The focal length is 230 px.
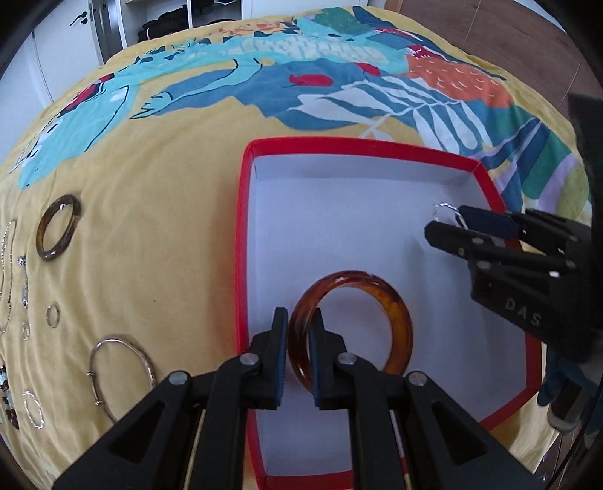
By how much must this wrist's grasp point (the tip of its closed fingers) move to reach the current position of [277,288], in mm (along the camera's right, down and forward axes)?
(-12, -14, 4)

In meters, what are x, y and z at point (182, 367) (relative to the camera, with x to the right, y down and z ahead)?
(-0.067, 0.066, 0.111)

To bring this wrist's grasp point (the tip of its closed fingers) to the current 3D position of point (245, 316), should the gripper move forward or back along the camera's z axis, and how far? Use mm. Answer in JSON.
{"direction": "back", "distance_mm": 28}

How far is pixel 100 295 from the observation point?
121 millimetres

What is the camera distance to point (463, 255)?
11.0cm

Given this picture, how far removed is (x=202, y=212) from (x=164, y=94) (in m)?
0.250

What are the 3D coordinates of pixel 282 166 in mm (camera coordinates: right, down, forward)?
(-11, -63, 158)

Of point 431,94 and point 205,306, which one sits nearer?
point 205,306

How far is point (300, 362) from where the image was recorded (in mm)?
106

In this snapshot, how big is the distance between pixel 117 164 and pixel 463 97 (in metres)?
0.537

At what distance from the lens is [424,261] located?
15.3 centimetres

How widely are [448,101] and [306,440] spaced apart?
1.590 ft

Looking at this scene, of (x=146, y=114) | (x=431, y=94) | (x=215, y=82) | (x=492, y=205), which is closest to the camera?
(x=492, y=205)

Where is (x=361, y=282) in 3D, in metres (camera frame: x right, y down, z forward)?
(0.036, 0.016, 0.128)

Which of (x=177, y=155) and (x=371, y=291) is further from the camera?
(x=177, y=155)

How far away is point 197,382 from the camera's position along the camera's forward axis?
0.066m

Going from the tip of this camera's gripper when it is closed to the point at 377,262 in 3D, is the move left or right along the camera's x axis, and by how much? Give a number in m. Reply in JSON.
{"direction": "right", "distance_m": 0.053}

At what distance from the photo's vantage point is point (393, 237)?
0.518ft

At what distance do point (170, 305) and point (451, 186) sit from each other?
0.833 ft

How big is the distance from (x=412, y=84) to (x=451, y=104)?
0.262 feet

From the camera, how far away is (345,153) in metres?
0.154

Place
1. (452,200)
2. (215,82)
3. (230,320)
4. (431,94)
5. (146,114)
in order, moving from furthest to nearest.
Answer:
(431,94), (215,82), (146,114), (452,200), (230,320)

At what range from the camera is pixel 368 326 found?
0.130 m

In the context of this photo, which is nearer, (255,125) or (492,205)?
(492,205)

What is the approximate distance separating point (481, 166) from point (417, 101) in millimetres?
183

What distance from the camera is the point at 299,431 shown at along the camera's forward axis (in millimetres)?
103

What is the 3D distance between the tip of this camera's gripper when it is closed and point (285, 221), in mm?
61
